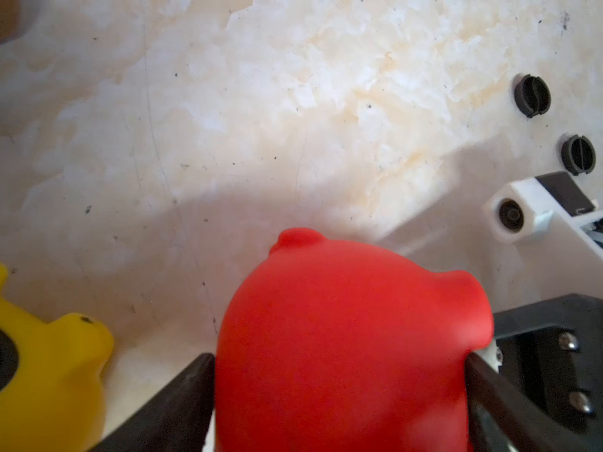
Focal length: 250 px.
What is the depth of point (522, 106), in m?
0.228
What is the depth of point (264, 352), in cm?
7.4
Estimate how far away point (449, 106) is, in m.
0.211
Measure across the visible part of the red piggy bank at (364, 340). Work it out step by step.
Physical size ≈ 9.0 cm
Endpoints: (218, 340), (490, 340)
Size in pixels = 490 - 218 = 272 px
